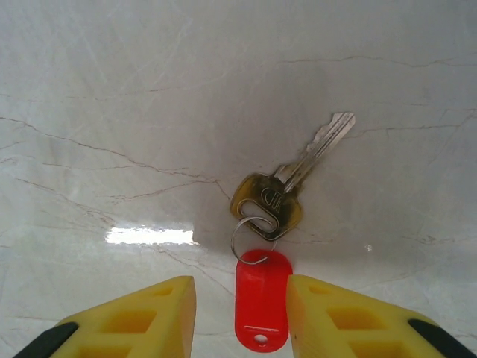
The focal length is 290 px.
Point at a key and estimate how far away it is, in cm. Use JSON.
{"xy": [273, 193], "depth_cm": 10.5}
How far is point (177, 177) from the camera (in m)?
0.109
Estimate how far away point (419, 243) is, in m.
0.102
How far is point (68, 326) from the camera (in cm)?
6.4
